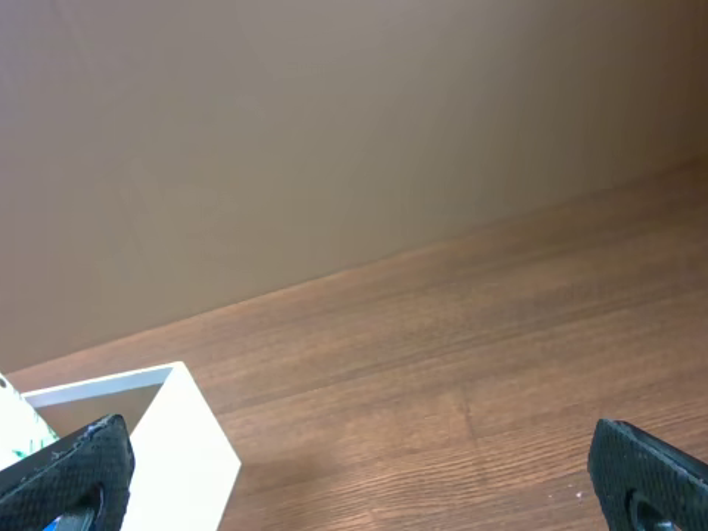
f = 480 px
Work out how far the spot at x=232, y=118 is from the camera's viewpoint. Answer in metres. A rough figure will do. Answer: 0.55 metres
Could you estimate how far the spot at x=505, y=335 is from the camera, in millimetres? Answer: 417 millimetres
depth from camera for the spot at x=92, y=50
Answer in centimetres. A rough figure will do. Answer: 51 centimetres
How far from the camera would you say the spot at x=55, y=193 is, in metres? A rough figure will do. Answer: 0.58 metres
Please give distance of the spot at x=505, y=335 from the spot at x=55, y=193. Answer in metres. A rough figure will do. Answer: 0.53 metres
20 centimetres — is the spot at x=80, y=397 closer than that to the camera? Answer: no
